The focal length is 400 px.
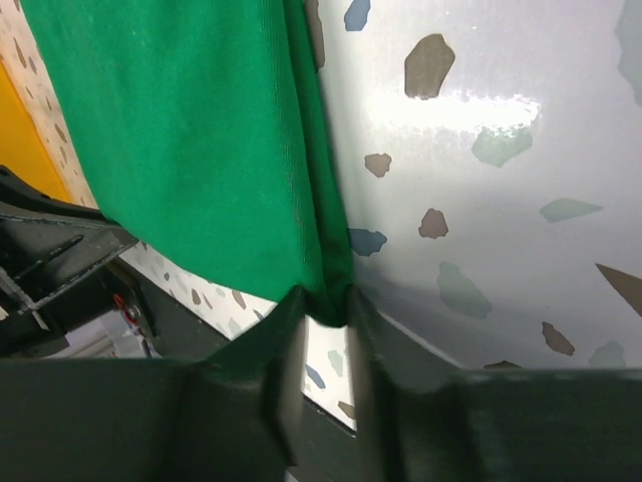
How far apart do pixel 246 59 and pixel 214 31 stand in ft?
0.04

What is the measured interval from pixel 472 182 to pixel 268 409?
0.07m

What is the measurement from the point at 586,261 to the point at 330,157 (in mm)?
79

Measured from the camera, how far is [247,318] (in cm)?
24.5

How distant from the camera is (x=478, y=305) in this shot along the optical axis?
0.12 meters

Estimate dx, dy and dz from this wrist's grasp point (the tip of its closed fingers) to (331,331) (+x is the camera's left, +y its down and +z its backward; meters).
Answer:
(-0.003, 0.021, -0.031)

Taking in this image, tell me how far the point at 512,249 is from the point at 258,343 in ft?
0.22

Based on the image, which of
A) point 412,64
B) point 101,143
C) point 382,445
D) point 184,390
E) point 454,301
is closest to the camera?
point 184,390

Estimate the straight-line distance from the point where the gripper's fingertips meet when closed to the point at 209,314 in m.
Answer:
0.17

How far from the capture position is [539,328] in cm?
10.5

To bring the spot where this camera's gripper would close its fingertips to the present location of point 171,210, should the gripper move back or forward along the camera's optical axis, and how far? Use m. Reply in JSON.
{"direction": "forward", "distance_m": 0.029}

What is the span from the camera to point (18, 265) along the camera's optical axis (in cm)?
26.2

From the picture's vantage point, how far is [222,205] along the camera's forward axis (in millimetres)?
155

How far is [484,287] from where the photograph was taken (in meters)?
0.11

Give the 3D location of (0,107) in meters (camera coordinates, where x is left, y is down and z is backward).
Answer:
(0.327, -0.138, -0.388)

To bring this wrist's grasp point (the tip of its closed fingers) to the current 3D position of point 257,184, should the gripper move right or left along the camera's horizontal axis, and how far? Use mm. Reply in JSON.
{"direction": "left", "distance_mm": 23}

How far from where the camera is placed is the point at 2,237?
0.26 metres

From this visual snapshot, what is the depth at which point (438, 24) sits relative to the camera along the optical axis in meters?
0.09

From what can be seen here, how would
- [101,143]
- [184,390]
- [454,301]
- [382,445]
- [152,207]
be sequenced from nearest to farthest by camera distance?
[184,390] → [382,445] → [454,301] → [152,207] → [101,143]

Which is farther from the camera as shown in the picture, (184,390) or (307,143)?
(307,143)

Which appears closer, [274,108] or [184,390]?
[184,390]

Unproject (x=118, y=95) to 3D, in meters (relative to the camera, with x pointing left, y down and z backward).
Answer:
(0.089, -0.064, -0.166)

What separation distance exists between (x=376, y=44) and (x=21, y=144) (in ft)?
1.51

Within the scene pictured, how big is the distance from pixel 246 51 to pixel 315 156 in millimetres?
36

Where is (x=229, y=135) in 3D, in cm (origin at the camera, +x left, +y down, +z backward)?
(3.4, -3.8, -13.4)

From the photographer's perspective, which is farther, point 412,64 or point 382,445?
point 412,64

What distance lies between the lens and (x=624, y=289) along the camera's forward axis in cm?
8.6
